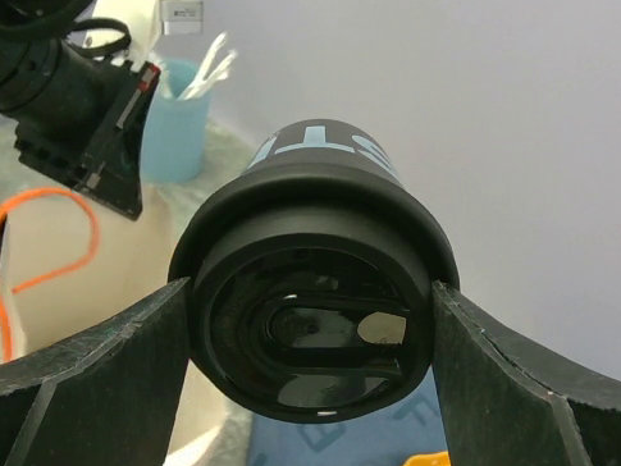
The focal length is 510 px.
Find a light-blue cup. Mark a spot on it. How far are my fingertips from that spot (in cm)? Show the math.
Where the fingertips would meet: pixel (309, 294), depth ≈ 14.9 cm
Light-blue cup: pixel (177, 122), depth ≈ 72.4 cm
Ahead = object depth - fingertip depth = 72.4 - 14.9 = 57.5 cm
Right of the fingertips ≈ -21.1 cm
Down from the fingertips ≈ -17.6 cm
Straight-line distance = sqrt(ahead^2 + right^2 + down^2) = sqrt(57.5^2 + (-21.1)^2 + (-17.6)^2) = 63.7 cm
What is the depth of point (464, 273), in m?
0.779
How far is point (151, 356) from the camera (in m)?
0.113
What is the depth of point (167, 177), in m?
0.789
